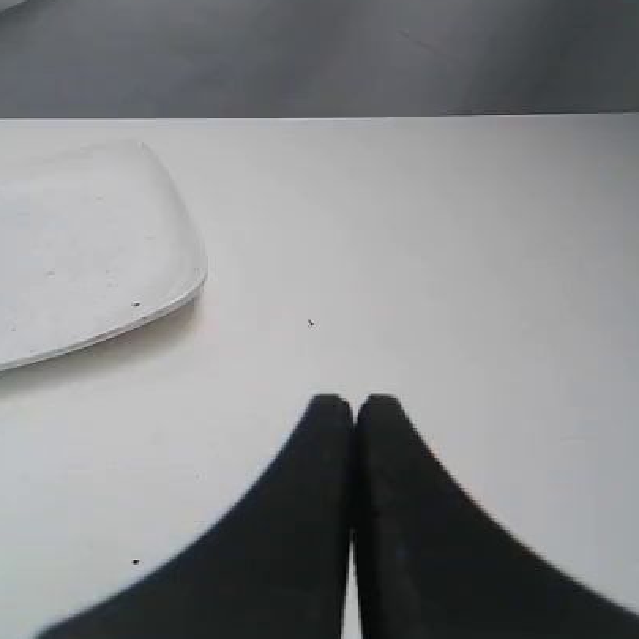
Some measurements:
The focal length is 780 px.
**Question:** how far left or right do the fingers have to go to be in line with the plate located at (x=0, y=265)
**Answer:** left 20.4cm

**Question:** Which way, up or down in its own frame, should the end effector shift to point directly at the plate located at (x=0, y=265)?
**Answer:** down

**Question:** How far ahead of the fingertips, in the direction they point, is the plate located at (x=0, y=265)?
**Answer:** 34.5cm

